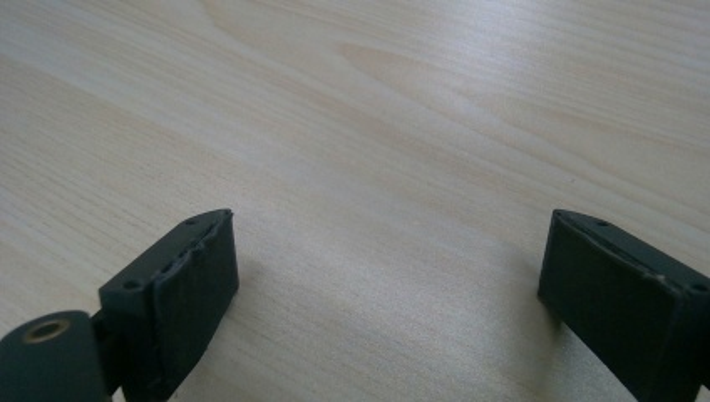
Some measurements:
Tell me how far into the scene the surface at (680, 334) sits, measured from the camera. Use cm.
5.7cm

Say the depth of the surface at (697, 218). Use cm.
11.5cm

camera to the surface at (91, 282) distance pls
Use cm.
10.4cm

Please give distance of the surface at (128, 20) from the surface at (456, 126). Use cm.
14.7cm

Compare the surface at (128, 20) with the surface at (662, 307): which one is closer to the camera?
The surface at (662, 307)

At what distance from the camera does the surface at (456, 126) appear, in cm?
13.1cm

